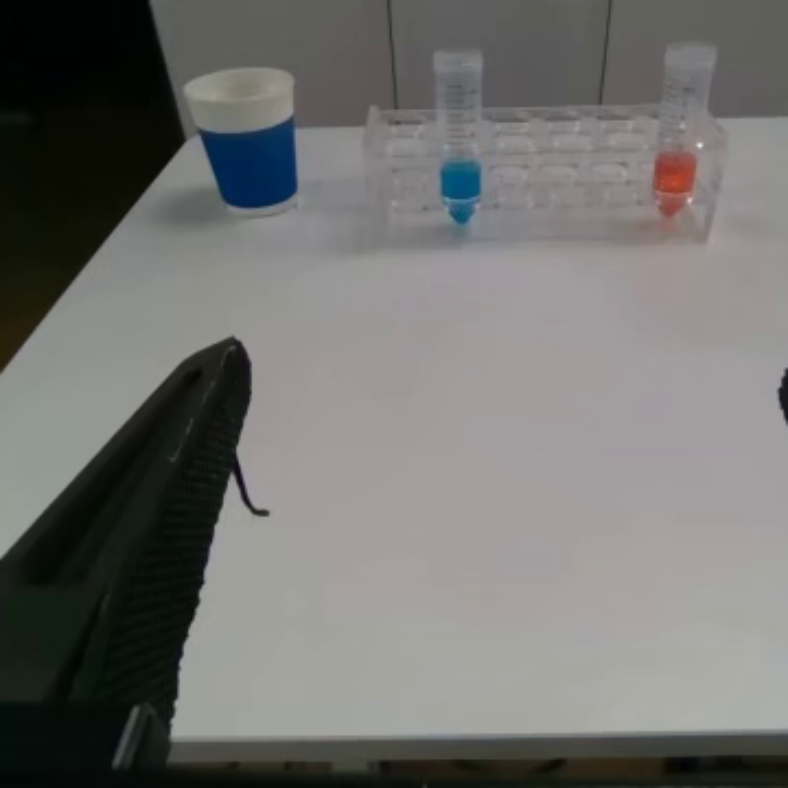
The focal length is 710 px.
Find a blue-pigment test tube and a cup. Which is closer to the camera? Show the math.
Blue-pigment test tube: at (454, 62), depth ≈ 44.5 cm
Cup: at (239, 97), depth ≈ 52.7 cm
Comparison: 44.5 < 52.7
Answer: blue-pigment test tube
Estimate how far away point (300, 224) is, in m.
0.534
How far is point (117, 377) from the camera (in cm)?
39.8
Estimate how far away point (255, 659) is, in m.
0.267
